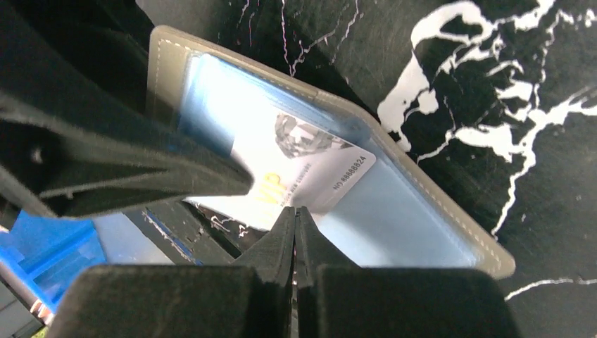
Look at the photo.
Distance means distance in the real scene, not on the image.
The distance of the point at (x=513, y=127) from the point at (x=44, y=312) is about 0.734 m.
The distance of the point at (x=235, y=171) from the point at (x=457, y=143) is about 0.091 m.
The distance of the point at (x=168, y=298) from the point at (x=377, y=155) is about 0.099 m.
Looking through the camera, the point at (x=513, y=127) is about 0.095 m away.
Comparing how far the point at (x=457, y=143) and the point at (x=44, y=312) are from the camera, the nearer is the point at (x=457, y=143).
The distance from the camera to the point at (x=476, y=95) is 0.096 m.
